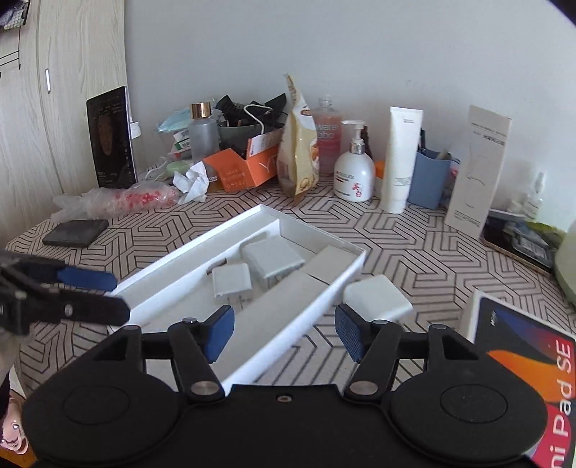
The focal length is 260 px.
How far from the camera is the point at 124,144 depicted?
1.578ft

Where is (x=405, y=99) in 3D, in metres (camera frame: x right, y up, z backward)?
(0.244, 0.301, -0.436)

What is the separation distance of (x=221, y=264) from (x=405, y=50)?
519 millimetres

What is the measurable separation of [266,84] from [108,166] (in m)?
0.441

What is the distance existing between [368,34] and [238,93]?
0.378 m

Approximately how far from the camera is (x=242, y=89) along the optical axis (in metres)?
0.619

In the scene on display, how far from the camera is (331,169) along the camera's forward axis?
1.803 ft

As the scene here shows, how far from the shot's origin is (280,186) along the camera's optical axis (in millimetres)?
537

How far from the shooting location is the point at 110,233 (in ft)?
1.405

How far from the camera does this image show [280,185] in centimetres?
50.3

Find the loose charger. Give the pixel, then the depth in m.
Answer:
(378, 297), 0.257 m

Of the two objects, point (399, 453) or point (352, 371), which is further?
point (352, 371)

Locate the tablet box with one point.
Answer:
[522, 360]

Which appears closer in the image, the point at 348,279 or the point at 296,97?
the point at 348,279

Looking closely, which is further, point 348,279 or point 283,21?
point 283,21

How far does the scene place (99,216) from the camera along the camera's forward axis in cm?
45.2

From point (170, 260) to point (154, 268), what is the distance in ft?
0.075

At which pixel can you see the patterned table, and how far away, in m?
(414, 238), 0.390 m

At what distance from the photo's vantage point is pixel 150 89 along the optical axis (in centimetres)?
78.8

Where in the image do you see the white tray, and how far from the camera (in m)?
(274, 216), 0.384 m

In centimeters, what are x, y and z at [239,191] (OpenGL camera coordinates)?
(-8.9, 11.9, -53.2)
